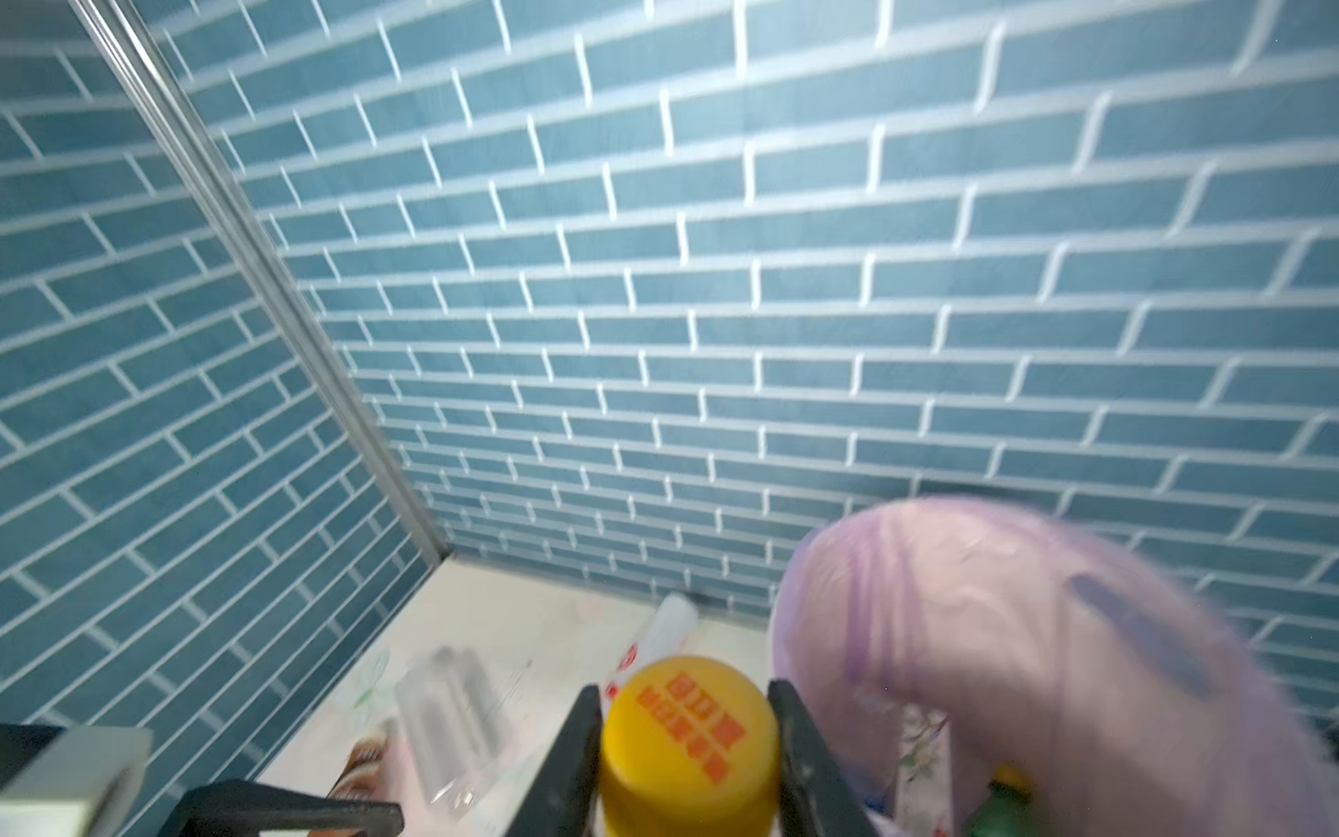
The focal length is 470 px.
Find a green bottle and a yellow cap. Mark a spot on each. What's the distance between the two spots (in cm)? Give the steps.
Green bottle: pixel (997, 812), depth ≈ 44.8 cm
Yellow cap: pixel (690, 745), depth ≈ 7.6 cm
Offset in the image plane ≈ 42.1 cm
Depth offset = 44.8 - 7.6 = 37.2 cm
Straight-line distance = √(offset in the image plane² + depth offset²) = √(42.1² + 37.2²) = 56.2 cm
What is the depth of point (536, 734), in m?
0.591
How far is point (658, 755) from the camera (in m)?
0.075
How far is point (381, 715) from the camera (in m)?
0.641
